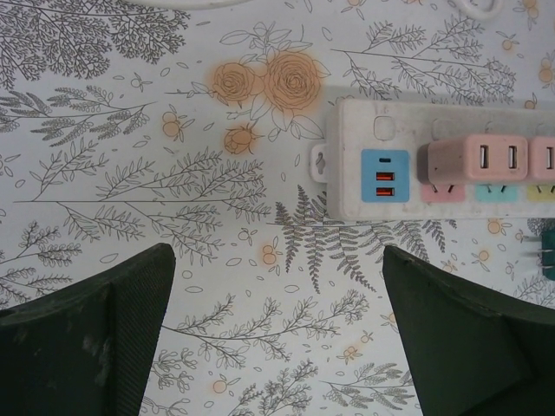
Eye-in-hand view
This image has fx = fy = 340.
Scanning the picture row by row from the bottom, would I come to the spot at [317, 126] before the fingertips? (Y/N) N.
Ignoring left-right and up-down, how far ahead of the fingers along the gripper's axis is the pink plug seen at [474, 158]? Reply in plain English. Only counting the approach direction, the pink plug seen at [474, 158] is forward of the fingertip plane by 5.6 centimeters.
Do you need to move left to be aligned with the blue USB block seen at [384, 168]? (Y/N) N.
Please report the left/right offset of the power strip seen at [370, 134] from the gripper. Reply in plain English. The left/right gap between the gripper fingers and the power strip seen at [370, 134] measures 5.9 centimeters right.
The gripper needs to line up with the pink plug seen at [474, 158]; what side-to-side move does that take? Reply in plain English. Compared with the fingertips, the pink plug seen at [474, 158] sits off to the side by 10.5 centimeters right.
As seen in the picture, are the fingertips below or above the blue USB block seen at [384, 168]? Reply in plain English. The fingertips appear below the blue USB block seen at [384, 168] in the picture.
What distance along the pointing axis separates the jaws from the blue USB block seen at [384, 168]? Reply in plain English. Counting only the direction the gripper points, the blue USB block seen at [384, 168] is ahead of the jaw tips by 8.0 centimeters.
